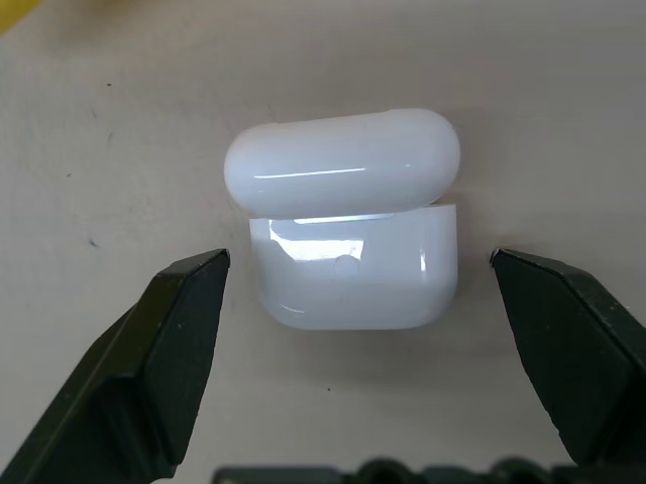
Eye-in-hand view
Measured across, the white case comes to 1.9 inches.
